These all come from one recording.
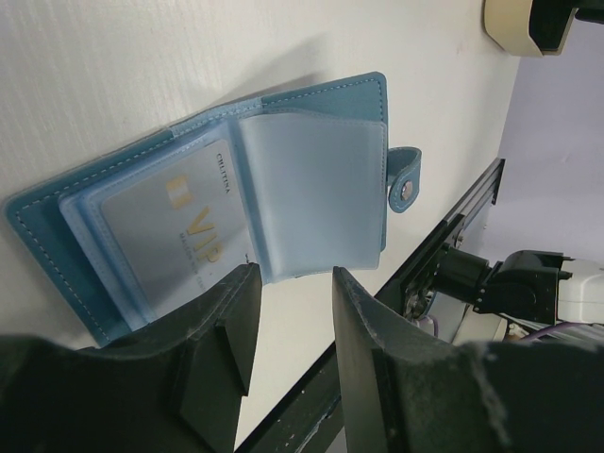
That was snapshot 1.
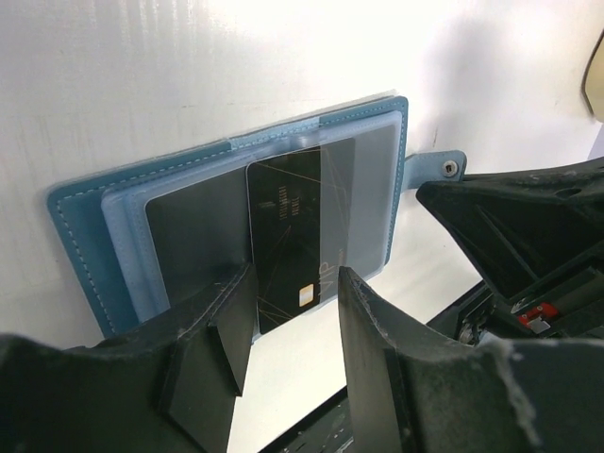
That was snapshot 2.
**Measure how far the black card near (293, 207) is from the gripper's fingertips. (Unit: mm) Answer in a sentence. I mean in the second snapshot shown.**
Measured from the fingertips, the black card near (293, 207) is 28 mm away.

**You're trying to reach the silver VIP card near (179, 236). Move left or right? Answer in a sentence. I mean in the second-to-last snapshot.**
Aligning the TCP with the silver VIP card near (179, 236) requires a shift to the left.

